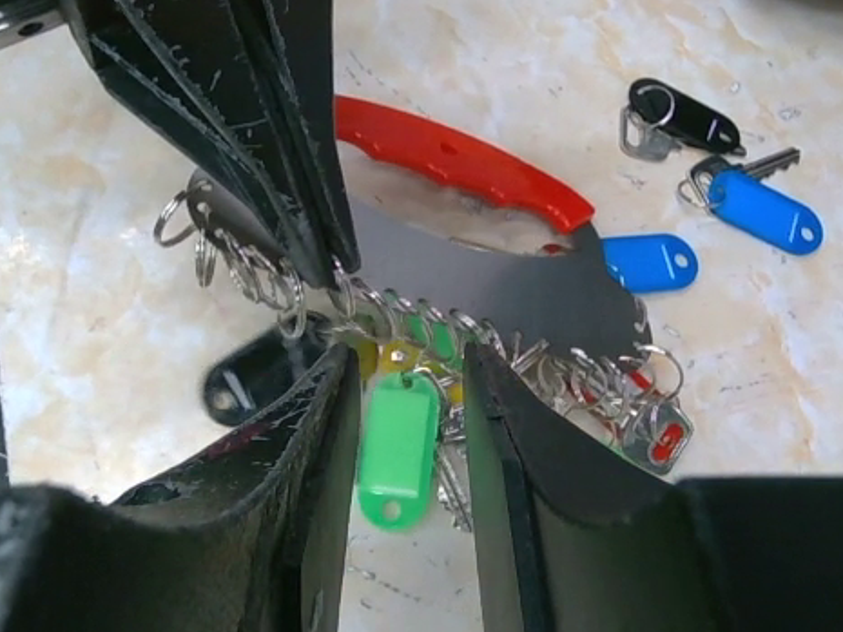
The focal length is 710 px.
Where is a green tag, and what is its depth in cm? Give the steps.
Position in the image: (399, 442)
Edge pixels: (390, 530), (406, 373)
Size in the image = √((406 - 390)² + (530 - 373)²) = 158 px
True size ≈ 4.8 cm
Distance = focal length · true size / size in the image = 710 · 4.8 / 158 = 21.6 cm
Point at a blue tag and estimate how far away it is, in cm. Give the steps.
Position in the image: (782, 221)
Edge pixels: (711, 185), (820, 242)
Size in the image = √((820 - 711)² + (242 - 185)²) = 123 px
True size ≈ 4.8 cm
Distance = focal length · true size / size in the image = 710 · 4.8 / 123 = 27.7 cm
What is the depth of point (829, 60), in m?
0.310
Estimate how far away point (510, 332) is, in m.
0.209
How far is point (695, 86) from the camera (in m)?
0.295
